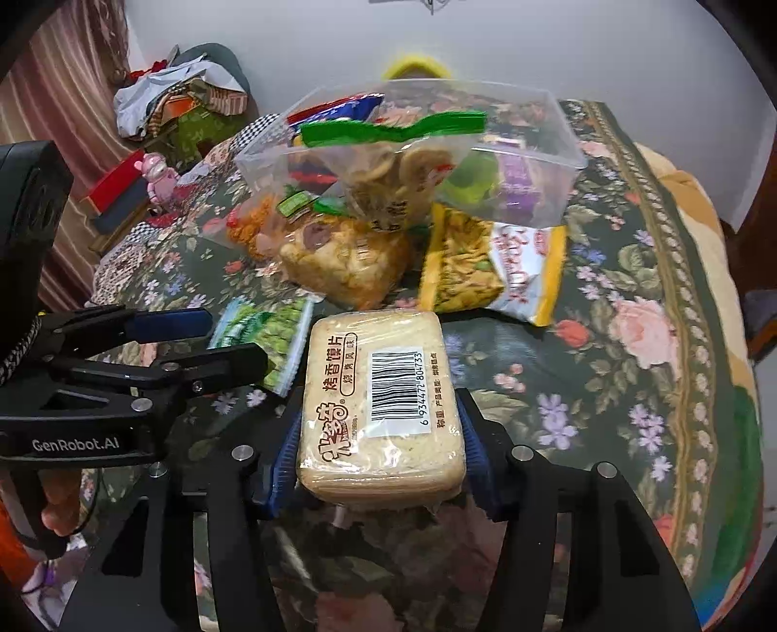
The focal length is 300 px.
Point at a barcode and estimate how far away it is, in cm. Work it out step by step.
Location: (397, 372)
Endpoints: (368, 393), (427, 389)
Size in pixels = √((427 − 368)² + (393 − 389)²) = 59 px
Real size ≈ 1.9 cm
Depth = focal length × real size / size in pixels = 300 × 1.9 / 59 = 9.7 cm
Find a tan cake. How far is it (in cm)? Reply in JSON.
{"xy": [381, 440], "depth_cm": 8.7}
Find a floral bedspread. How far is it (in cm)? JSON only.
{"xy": [627, 380], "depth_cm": 11.7}
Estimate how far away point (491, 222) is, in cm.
15.6
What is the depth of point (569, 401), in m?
0.121
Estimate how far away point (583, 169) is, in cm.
22.7
